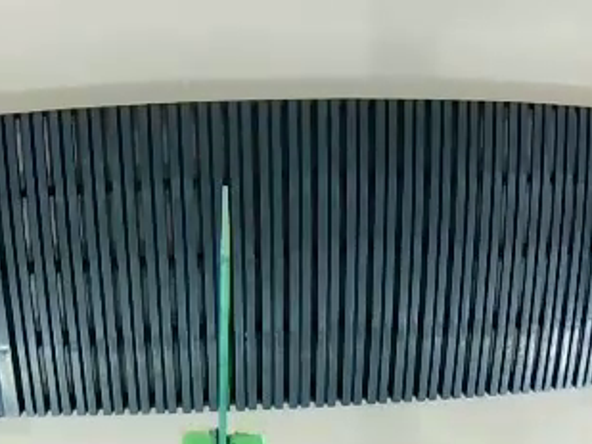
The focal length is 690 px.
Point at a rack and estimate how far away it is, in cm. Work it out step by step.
Location: (420, 249)
Edges: (298, 100), (316, 406)
Size in the image = sqrt((316 - 298)^2 + (406 - 100)^2) = 307 px
True size: about 17.7 cm
Depth = focal length * true size / size in the image = 690 * 17.7 / 307 = 39.8 cm
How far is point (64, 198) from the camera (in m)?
0.363
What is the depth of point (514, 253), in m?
0.375
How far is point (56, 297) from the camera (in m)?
0.378
